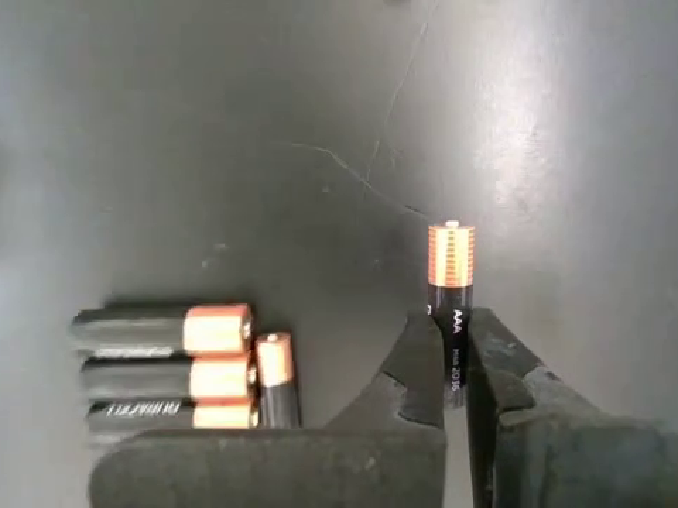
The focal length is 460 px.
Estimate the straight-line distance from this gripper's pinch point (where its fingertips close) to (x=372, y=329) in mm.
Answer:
39

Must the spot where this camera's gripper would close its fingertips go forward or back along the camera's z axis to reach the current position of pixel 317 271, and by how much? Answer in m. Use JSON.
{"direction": "forward", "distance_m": 0.035}

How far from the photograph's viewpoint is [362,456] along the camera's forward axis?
0.035 m

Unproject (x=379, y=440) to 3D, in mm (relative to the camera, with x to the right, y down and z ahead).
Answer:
(3, 14, 35)

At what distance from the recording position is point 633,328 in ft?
0.454

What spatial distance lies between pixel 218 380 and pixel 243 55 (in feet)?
0.309

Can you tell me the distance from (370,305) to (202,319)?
4.9cm

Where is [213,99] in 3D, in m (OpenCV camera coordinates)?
(-0.036, -0.045, 0.138)

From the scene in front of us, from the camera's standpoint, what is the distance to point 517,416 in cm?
5.8

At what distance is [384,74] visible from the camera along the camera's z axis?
13.4 centimetres

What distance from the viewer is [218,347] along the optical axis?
13.4cm

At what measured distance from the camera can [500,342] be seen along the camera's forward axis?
0.084m

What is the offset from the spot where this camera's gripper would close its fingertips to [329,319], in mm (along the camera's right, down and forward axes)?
(-24, 2, 37)

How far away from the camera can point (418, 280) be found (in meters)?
0.141

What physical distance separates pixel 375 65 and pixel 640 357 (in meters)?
0.125

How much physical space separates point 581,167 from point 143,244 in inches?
5.33

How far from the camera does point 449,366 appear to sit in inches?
3.61

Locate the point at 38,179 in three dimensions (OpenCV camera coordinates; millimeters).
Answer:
(-88, -22, 144)

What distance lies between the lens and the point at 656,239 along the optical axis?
0.134 metres

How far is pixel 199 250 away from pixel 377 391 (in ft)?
0.306

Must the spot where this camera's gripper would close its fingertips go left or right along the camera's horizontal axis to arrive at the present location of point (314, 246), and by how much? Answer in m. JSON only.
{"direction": "left", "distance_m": 0.029}

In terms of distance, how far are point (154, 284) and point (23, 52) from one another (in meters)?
0.075
